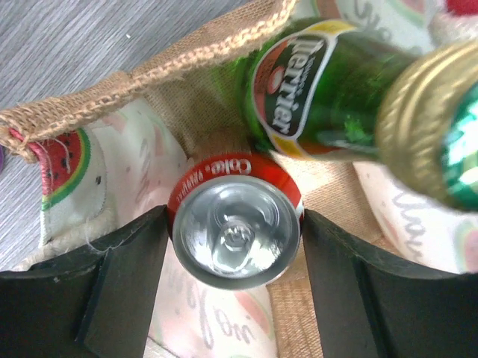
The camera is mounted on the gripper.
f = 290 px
finger-to-red cola can at (235, 236) gap = 29 mm.
the green Perrier bottle at (321, 90) left/right of gripper = Right.
